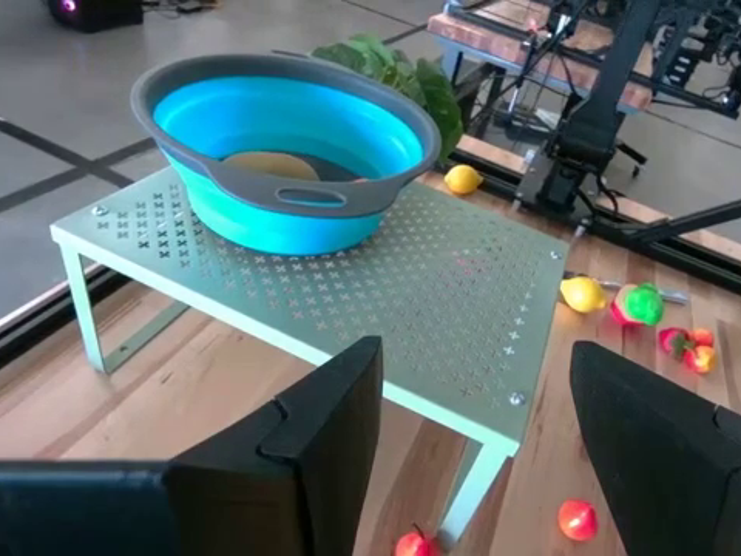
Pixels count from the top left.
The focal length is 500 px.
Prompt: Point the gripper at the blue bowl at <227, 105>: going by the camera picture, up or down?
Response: up

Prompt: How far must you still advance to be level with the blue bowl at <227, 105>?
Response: 31.3 centimeters

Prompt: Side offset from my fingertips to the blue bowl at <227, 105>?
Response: left: 16.9 centimeters

